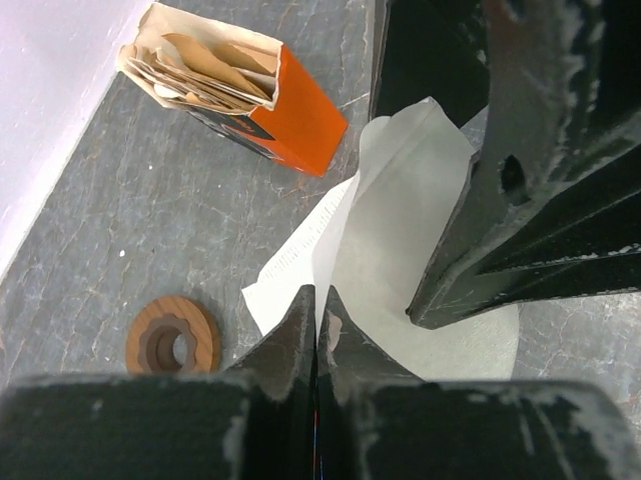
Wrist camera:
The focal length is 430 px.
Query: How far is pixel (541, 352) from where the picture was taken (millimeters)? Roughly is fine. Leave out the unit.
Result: 304
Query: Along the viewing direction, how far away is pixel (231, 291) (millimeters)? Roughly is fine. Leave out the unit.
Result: 407
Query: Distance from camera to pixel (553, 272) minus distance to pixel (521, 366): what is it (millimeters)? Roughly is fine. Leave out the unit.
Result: -195
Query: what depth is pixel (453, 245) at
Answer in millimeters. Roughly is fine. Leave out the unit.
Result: 100
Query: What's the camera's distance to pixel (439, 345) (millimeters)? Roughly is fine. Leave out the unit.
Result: 151
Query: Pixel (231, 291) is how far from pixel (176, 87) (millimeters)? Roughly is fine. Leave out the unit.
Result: 186
